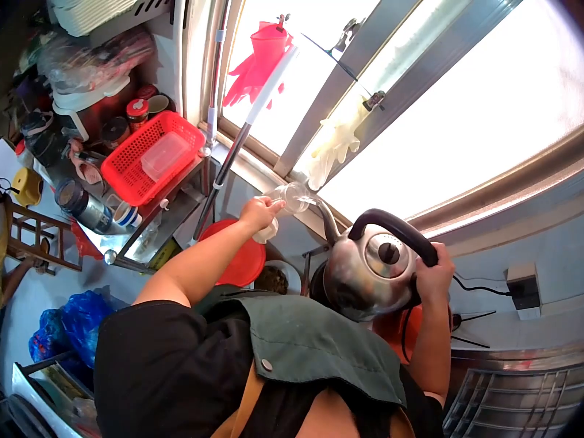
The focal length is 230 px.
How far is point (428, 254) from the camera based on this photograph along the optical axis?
12.97 inches

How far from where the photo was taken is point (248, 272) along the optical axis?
39.90 inches

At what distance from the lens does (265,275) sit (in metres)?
1.226

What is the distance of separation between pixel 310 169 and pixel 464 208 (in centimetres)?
39.5

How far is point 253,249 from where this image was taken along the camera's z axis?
1.081 m

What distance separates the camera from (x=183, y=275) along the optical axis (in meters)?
0.309

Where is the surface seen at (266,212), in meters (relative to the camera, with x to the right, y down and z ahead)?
(-0.055, -0.013, 0.481)

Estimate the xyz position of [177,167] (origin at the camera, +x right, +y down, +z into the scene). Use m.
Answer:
(-0.300, -0.137, 0.524)

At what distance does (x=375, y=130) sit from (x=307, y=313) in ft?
1.134

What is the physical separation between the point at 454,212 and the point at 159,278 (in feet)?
2.000

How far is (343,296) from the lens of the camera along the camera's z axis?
17.70 inches

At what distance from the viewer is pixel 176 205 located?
814mm

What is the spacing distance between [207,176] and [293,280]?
799 millimetres

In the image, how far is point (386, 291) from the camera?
0.461 metres

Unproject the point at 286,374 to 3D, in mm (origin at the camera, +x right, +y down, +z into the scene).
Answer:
(-4, 141, 168)

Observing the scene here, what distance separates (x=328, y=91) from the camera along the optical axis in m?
0.396
